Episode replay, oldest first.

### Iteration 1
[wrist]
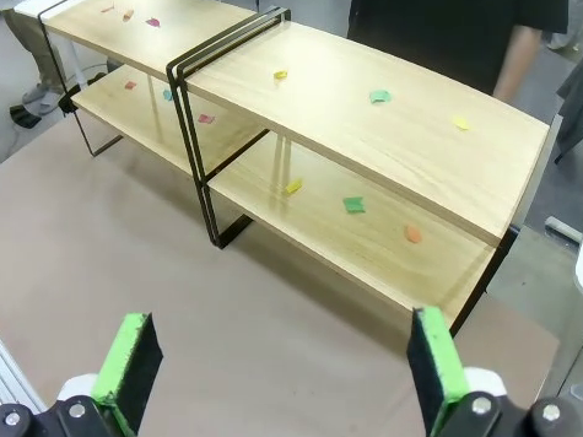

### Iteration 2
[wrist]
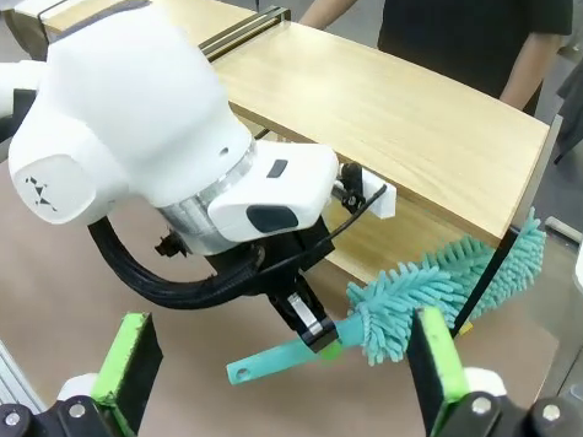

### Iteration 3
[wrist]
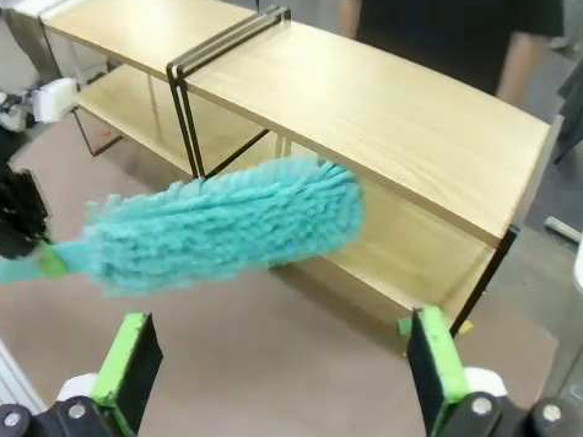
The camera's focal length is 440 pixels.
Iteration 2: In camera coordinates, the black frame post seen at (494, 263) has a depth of 36.8 cm.
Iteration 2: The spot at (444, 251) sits 48.4 cm from the camera.
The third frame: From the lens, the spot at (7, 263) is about 37.2 cm away.
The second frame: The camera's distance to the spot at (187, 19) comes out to 60.7 cm.
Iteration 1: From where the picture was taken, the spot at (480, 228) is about 35.9 cm away.
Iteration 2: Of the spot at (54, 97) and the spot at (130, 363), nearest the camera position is the spot at (130, 363).
